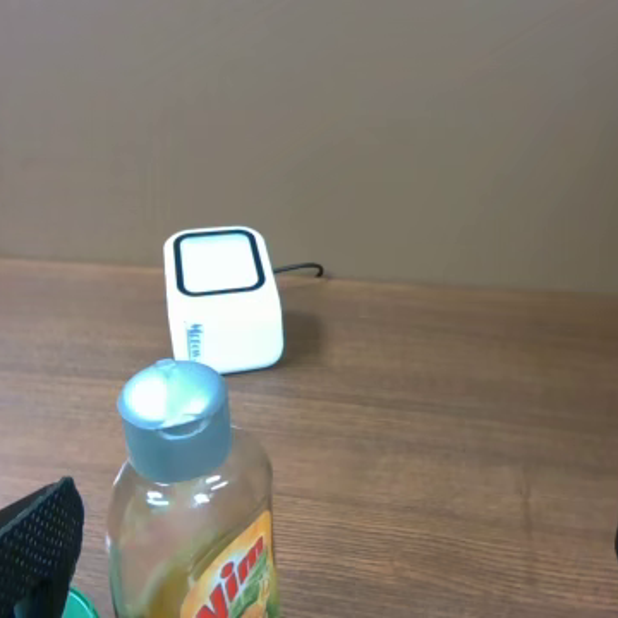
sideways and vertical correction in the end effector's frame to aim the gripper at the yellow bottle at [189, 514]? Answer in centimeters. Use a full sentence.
It's 4.7 centimeters left and 5.1 centimeters down in the gripper's frame.

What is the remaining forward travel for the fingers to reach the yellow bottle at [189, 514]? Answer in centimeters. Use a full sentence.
Along the tool axis, the yellow bottle at [189, 514] sits beyond the tool tip by 5.0 centimeters.

